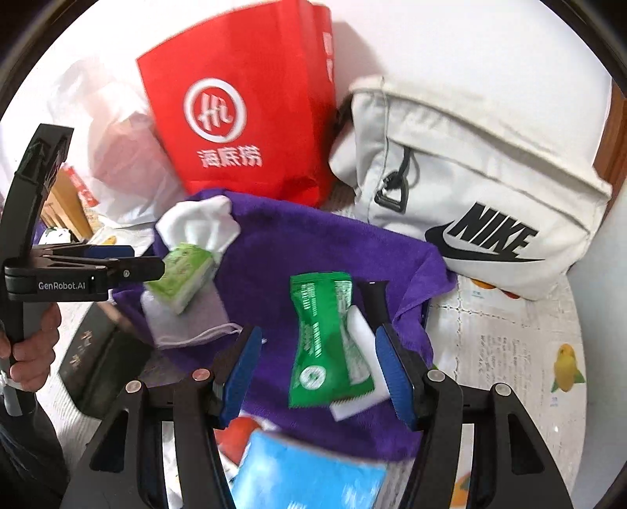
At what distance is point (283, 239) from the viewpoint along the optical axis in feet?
0.950

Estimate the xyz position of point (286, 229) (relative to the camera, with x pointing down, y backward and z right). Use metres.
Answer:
(-0.044, -0.292, -0.040)

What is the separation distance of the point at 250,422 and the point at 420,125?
293 millimetres

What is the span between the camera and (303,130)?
0.734ft

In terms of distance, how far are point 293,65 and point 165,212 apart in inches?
11.92

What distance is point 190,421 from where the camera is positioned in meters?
0.051

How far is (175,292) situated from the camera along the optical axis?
0.677 feet

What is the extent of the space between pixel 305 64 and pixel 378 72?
13.5cm

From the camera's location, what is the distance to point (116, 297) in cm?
20.6

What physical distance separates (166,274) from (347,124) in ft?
0.849

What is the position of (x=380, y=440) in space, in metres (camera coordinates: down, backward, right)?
(0.120, -0.130, 0.042)

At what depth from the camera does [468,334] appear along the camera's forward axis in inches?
8.02

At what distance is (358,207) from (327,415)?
0.683 ft

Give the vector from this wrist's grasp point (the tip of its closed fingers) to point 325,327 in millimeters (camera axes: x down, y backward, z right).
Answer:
(10, -46, 4)

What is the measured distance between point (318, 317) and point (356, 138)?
6.82 inches

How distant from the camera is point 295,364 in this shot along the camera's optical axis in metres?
0.161

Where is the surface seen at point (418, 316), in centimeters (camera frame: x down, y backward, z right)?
(4.2, -18.6, 8.3)

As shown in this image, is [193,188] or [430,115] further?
[193,188]

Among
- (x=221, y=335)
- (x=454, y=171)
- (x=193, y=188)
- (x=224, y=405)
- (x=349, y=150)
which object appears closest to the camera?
(x=224, y=405)

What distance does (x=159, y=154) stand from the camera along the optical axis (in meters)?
0.294

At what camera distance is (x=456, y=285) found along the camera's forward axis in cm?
23.9

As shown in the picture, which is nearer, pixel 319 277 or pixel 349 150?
pixel 319 277

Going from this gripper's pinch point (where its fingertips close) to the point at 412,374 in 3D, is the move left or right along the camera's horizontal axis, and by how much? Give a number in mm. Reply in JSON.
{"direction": "right", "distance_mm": 33}

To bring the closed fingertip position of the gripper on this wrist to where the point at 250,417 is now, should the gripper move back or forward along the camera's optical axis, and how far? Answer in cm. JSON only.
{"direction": "forward", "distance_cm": 4.2}

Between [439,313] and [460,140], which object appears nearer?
[460,140]

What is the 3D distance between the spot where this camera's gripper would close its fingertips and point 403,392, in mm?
63

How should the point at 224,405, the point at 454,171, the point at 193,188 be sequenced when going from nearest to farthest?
the point at 224,405 → the point at 454,171 → the point at 193,188
